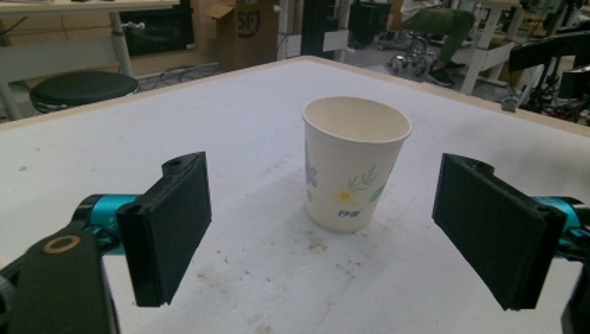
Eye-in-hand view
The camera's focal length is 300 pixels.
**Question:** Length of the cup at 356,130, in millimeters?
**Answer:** ~98 millimeters

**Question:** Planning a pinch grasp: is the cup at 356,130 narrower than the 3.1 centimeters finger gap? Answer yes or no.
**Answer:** No

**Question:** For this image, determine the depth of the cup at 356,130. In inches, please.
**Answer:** ~9.1 inches

